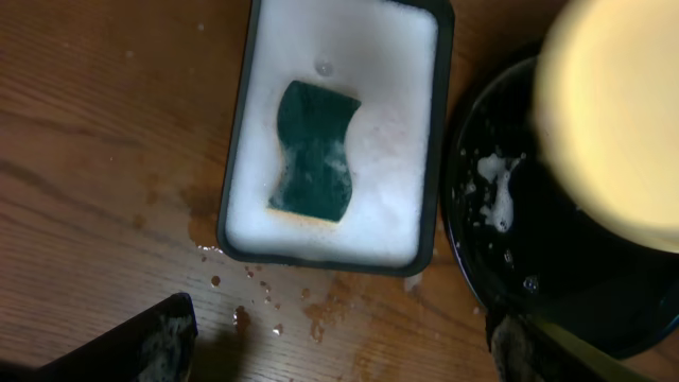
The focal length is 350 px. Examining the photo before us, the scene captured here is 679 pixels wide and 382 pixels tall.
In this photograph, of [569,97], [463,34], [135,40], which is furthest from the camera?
[463,34]

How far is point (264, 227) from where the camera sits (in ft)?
0.983

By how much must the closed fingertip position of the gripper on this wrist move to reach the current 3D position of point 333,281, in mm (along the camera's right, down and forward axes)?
(-7, 53, 235)

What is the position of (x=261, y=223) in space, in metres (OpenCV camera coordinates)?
(-0.069, 0.028, 0.299)

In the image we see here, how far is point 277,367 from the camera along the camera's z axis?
0.316 meters

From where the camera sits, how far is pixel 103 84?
29.7 cm

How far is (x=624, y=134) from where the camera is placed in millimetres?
226

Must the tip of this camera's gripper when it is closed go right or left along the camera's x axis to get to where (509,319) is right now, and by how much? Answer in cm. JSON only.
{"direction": "right", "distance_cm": 4.2}

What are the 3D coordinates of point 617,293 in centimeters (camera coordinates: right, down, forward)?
(31.2, 11.5, 38.4)

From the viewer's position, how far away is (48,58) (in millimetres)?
289

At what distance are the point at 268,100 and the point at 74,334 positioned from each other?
10.08 inches

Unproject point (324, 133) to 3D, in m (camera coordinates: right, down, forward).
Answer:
(-0.015, -0.051, 0.303)

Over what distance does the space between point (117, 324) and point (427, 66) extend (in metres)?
0.366

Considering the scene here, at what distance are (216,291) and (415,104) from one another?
0.255m

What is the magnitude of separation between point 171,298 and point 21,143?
0.304 m

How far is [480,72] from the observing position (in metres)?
0.373

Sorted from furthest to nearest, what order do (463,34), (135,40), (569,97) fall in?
(463,34) → (135,40) → (569,97)

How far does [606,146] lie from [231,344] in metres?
0.332

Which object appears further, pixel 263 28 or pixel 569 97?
pixel 263 28

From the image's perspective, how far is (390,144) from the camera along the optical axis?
331 millimetres

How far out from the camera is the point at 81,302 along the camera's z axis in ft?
0.938

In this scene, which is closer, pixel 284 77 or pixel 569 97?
pixel 569 97

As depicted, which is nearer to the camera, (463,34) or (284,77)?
(284,77)

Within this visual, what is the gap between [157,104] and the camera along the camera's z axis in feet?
1.002

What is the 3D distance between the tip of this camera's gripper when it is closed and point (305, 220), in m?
0.213

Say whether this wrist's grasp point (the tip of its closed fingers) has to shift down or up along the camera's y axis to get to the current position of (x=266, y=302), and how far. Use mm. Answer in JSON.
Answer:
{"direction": "down", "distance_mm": 69}

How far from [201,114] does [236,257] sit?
13.3cm
